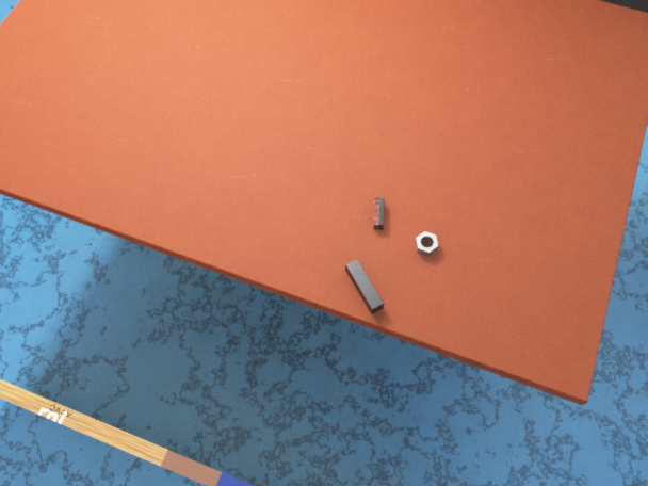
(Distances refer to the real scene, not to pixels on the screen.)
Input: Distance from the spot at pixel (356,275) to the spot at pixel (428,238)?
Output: 16.2 cm
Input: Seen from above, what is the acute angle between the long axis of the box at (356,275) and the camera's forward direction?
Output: 23°
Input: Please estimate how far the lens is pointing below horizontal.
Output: 65°
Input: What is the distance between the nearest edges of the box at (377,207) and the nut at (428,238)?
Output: 6.6 cm
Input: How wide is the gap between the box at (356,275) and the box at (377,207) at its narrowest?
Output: 8.0 cm
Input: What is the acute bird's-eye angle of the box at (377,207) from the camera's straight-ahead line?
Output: 8°
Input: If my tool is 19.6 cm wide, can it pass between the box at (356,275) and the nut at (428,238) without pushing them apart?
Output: nope
